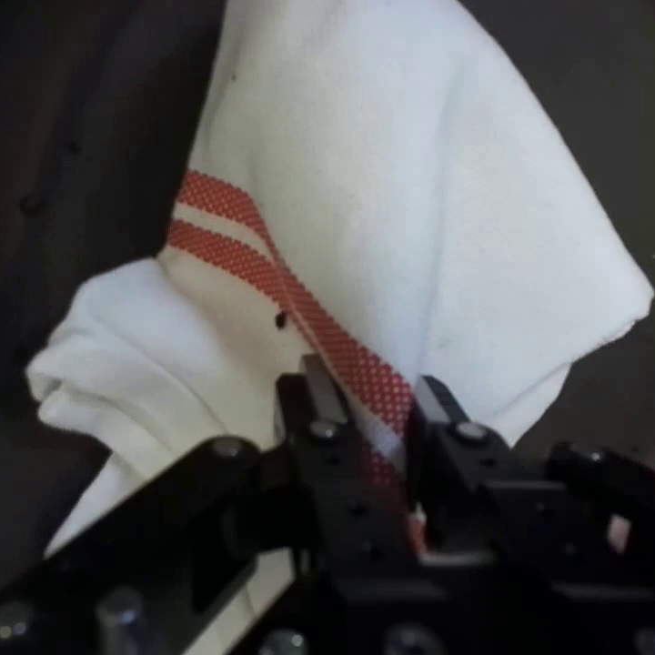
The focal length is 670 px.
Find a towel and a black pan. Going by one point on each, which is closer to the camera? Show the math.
Towel: at (395, 242), depth: about 13.8 cm
Black pan: at (6, 110), depth: about 16.9 cm
Compare the depths: 13.8 < 16.9
Closer to the camera: towel
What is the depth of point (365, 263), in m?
0.139
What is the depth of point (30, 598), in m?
0.087
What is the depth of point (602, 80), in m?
0.196
